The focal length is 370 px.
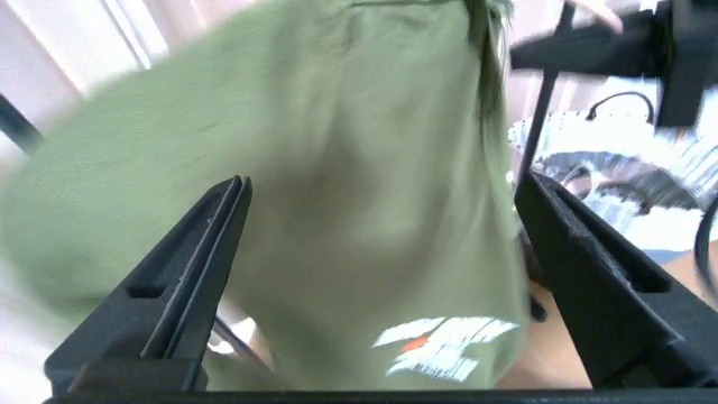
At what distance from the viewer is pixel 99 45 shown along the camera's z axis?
0.53m

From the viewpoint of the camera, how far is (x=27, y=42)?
1.598 ft

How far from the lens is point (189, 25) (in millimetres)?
565

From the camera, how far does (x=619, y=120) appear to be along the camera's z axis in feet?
3.02

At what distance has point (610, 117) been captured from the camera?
92.1cm

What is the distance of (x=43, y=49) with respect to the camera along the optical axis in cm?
50.0

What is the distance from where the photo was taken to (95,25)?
51.9cm
